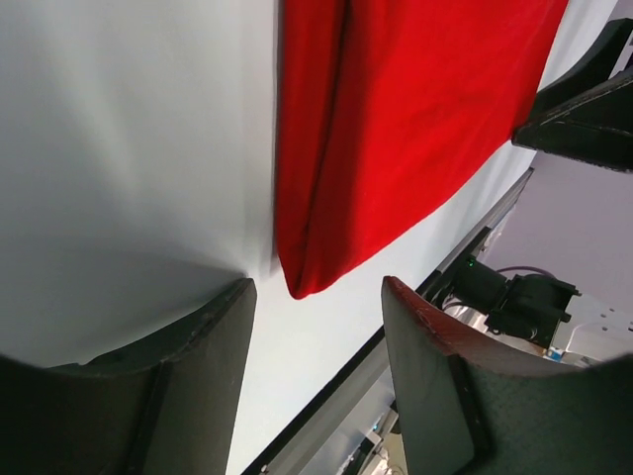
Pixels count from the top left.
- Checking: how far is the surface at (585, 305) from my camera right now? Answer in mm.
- 490 mm.
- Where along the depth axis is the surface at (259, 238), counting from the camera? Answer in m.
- 0.139 m.
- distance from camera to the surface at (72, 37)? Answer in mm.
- 64 mm.
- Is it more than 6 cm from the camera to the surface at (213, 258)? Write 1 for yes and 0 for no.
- 1
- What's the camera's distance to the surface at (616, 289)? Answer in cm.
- 72.7 cm.
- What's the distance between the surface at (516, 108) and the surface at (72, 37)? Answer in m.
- 0.252 m.
